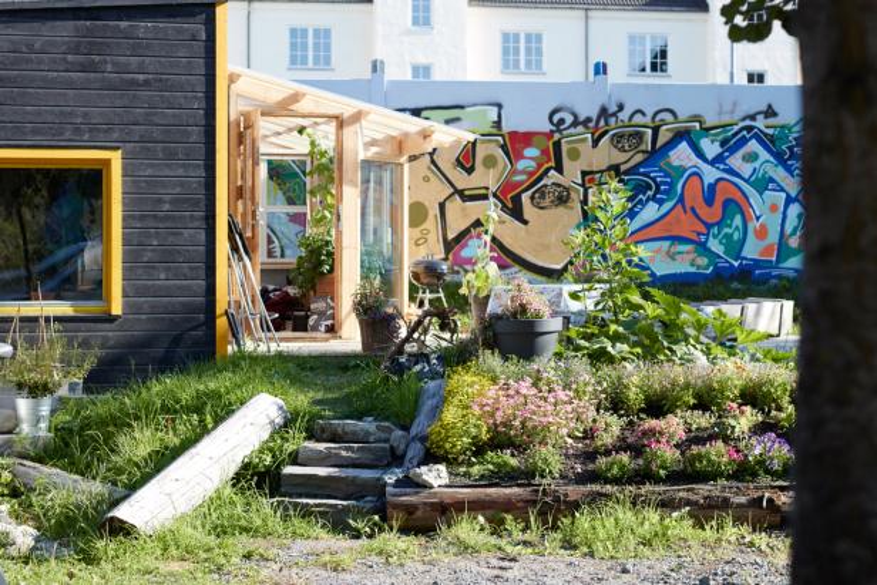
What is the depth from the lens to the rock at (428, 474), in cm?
746.9
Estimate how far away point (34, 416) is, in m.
9.109
